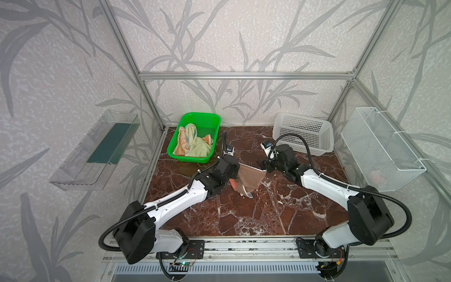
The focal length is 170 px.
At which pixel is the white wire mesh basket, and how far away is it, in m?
(393, 168), 0.615 m
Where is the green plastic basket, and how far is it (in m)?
(208, 123), 1.154 m
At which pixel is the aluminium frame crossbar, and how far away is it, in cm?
(351, 75), 96.0 cm
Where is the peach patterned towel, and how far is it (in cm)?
(182, 147), 103.3 cm
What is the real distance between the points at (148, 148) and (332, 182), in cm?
104.6
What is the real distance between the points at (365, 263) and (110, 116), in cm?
128.3
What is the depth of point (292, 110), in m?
1.196
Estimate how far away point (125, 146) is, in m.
0.708
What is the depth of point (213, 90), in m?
1.065
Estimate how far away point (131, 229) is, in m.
0.444
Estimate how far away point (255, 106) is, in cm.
116.2
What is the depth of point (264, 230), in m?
0.807
